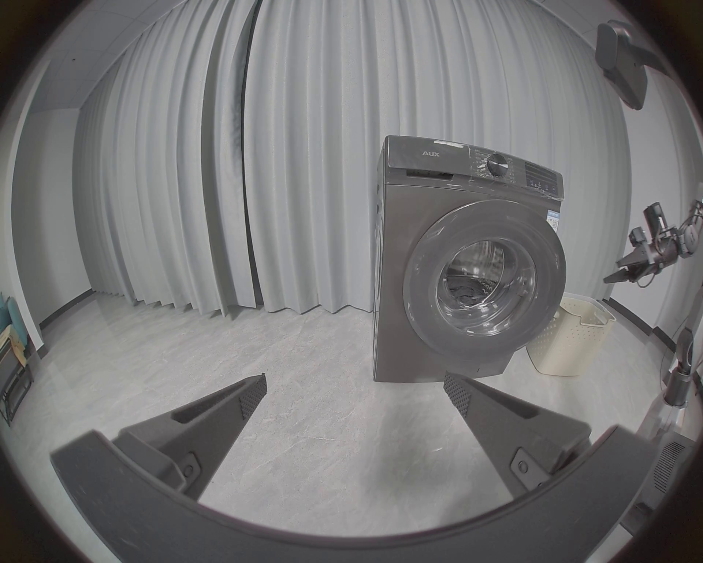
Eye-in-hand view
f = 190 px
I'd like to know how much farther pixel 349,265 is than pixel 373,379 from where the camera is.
38.3 centimeters
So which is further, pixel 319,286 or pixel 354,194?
Pixel 319,286
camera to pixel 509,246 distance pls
45.4 centimeters
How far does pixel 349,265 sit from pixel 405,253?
64.6 centimeters
